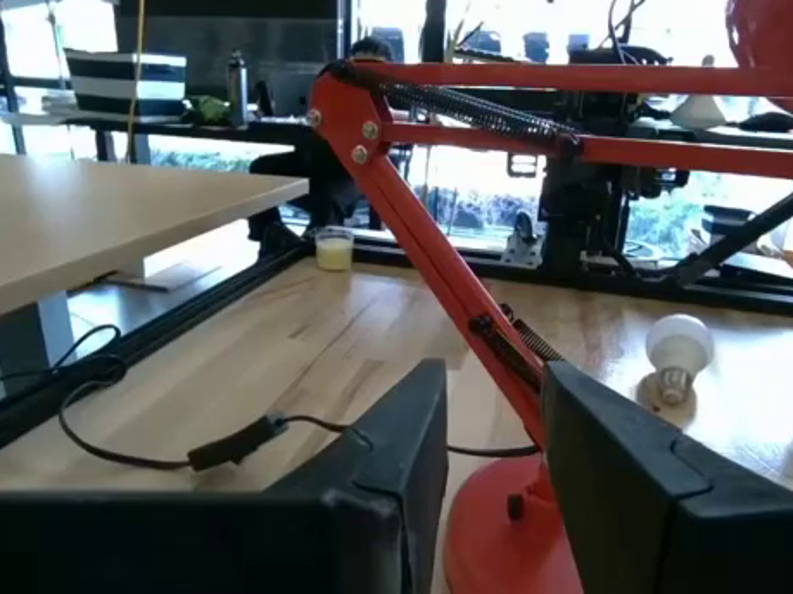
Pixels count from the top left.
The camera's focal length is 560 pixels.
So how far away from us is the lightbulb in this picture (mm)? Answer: Approximately 480 millimeters
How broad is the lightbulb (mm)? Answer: Approximately 50 millimeters
